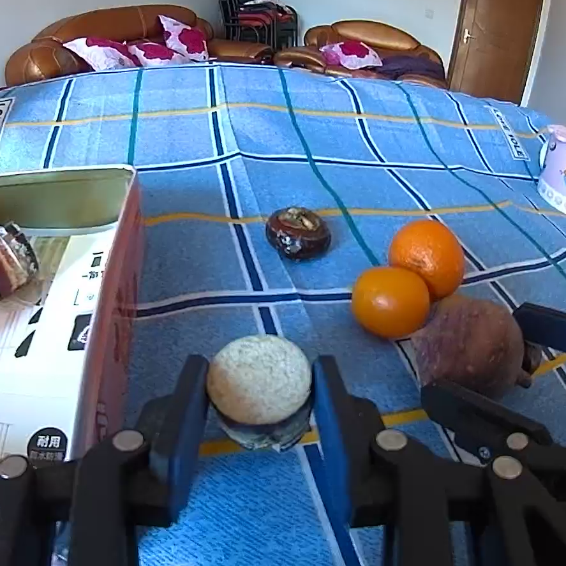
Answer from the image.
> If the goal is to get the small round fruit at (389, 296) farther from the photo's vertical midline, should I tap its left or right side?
left
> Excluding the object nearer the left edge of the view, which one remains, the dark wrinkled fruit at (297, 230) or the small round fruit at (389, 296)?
the small round fruit
